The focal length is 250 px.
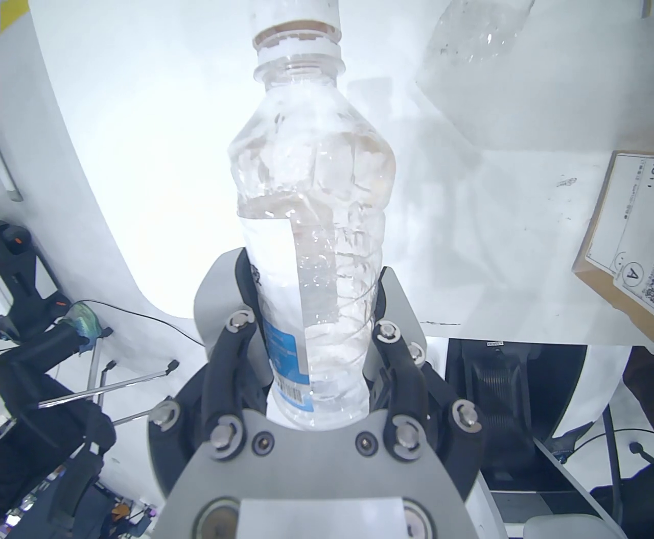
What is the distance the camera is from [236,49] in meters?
0.17

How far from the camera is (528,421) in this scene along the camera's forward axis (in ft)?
1.99

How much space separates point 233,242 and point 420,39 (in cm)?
21.6

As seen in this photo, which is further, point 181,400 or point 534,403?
point 534,403

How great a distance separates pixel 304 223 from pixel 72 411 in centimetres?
169.4

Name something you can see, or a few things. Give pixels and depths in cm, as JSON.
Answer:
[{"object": "bottle", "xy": [311, 230], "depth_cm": 8.2}]

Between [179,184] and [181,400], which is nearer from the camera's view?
[181,400]

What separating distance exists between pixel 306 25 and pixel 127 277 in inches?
59.97

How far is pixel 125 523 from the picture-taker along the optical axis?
134.03 inches

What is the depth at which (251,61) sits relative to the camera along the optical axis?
0.17 m

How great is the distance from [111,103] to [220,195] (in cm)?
12.7

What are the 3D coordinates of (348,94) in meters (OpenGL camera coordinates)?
(0.021, 0.123, -0.165)

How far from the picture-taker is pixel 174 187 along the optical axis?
0.757 feet

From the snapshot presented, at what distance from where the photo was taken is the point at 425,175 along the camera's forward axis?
0.588 feet

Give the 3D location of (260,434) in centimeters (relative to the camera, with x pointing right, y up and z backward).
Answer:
(-1.5, -4.1, -6.0)

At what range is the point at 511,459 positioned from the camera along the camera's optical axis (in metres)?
0.59

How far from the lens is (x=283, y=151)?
0.07 m

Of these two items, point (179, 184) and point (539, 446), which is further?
point (539, 446)
